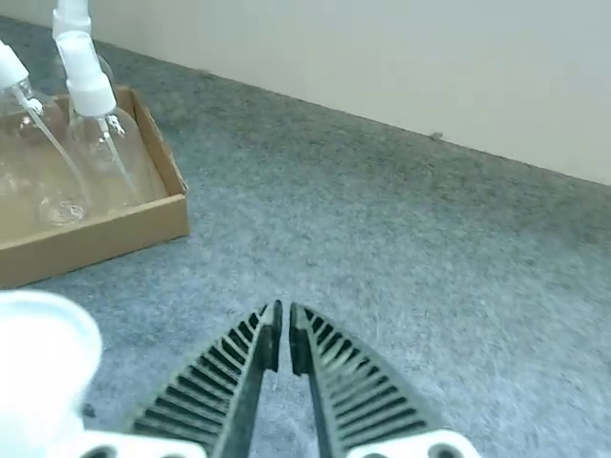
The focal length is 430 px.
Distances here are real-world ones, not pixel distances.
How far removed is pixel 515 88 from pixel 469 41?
0.06m

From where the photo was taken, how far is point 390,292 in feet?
1.05

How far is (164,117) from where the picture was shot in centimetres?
42.8

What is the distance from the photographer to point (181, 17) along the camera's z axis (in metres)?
0.46

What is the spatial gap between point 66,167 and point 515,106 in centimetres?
40.6

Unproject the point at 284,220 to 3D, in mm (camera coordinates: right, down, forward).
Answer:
(-26, -7, 356)

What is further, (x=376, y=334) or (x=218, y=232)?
(x=218, y=232)

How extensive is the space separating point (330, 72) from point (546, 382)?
0.34m

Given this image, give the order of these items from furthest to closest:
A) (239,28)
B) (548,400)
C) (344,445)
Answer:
1. (239,28)
2. (548,400)
3. (344,445)

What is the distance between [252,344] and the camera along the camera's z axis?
108 mm

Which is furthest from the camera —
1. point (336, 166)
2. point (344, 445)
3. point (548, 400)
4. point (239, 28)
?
point (239, 28)

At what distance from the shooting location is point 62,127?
11.07 inches

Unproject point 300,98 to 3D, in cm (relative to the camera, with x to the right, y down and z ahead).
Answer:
(-1.8, -14.5, 47.8)

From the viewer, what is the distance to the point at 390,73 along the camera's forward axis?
0.43 m

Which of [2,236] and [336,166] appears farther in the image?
[336,166]

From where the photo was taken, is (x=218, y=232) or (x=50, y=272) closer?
(x=50, y=272)

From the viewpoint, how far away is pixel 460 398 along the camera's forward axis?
274mm

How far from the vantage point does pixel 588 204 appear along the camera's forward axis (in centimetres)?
41.0

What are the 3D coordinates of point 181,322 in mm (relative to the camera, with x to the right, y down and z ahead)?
(-89, 61, 286)

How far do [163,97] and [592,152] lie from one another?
1.412ft

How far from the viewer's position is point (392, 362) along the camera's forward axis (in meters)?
0.28

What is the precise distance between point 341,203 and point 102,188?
187 millimetres

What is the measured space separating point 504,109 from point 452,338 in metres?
0.24
